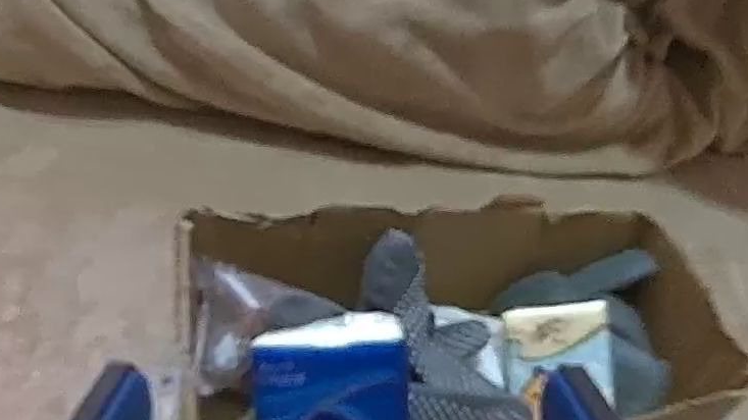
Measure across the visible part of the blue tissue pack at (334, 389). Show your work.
Actual size ≈ 5.6 cm
Endpoints: (252, 397), (408, 382)
Size in the image = √((408 - 252)² + (397 - 382)²) = 157 px
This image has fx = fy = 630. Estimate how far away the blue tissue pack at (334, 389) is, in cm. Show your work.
Distance = focal length · actual size / size in the image = 630 · 5.6 / 157 = 22.5 cm
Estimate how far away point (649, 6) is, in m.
0.459
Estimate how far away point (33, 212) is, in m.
0.343
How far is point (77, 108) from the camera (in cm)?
42.7
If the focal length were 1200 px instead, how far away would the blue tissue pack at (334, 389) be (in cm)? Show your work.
Distance = focal length · actual size / size in the image = 1200 · 5.6 / 157 = 42.8 cm
